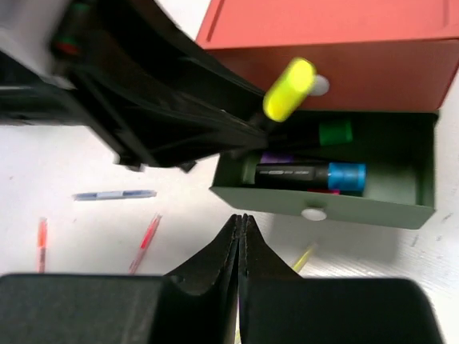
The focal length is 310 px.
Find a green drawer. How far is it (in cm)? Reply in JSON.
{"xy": [393, 143], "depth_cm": 31.0}
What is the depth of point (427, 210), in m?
0.23
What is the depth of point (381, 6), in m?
0.20
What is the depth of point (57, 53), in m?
0.15
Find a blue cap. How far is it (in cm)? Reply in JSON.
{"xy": [347, 177], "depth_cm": 28.6}
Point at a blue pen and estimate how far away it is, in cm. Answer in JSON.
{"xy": [125, 194], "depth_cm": 48.3}
